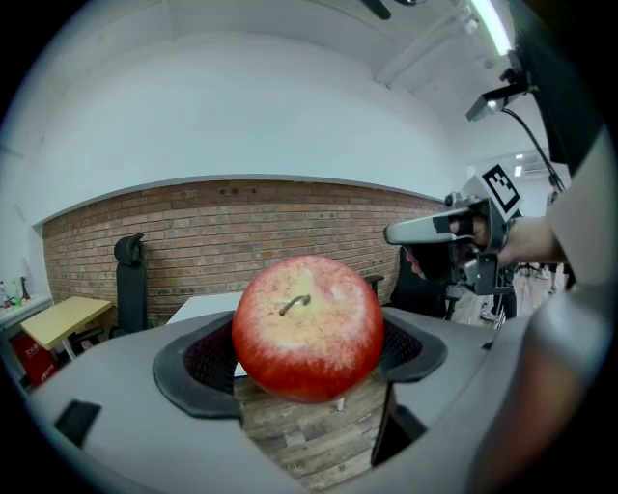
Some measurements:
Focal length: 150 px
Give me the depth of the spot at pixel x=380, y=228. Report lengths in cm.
121.5 cm
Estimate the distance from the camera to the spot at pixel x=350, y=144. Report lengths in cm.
88.6 cm
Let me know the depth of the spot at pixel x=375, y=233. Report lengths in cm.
119.0 cm
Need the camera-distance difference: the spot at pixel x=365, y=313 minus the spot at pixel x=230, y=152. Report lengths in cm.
-57.1 cm
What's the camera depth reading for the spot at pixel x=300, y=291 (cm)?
6.5 cm
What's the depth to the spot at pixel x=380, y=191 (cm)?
119.7 cm
